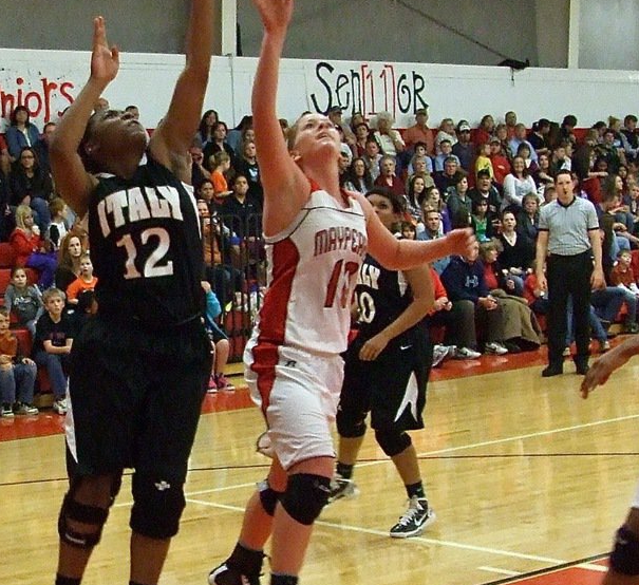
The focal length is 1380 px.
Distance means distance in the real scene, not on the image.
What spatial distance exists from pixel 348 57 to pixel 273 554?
19.2 meters

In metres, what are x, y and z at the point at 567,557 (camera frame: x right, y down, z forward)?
(1.12, 1.20, 6.23)

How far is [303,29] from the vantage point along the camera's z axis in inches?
907

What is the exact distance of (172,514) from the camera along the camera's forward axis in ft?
14.7

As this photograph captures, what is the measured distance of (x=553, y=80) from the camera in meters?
24.8

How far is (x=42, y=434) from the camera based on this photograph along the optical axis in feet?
37.8

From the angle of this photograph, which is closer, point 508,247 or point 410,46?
point 508,247

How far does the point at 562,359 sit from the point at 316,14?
10.9 m

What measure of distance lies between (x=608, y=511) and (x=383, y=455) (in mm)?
2552

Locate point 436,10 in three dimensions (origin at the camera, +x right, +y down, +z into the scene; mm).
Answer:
(2102, -5071, 24659)

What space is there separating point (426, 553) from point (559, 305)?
24.8 feet

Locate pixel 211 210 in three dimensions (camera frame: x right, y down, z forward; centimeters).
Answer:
(-121, -92, 1571)

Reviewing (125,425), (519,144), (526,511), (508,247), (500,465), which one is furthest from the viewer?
(519,144)

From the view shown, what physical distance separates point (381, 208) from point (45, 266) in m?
8.65

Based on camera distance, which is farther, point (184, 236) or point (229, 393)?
point (229, 393)

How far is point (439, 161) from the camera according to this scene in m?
20.1

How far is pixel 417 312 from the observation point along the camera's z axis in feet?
21.0

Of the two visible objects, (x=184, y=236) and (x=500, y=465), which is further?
(x=500, y=465)

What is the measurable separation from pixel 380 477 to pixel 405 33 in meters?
16.7

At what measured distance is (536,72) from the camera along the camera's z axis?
24.5 m

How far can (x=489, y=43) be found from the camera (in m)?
25.3

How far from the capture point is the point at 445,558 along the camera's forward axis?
636 cm

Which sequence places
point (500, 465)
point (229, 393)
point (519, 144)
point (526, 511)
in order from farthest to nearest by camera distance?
1. point (519, 144)
2. point (229, 393)
3. point (500, 465)
4. point (526, 511)
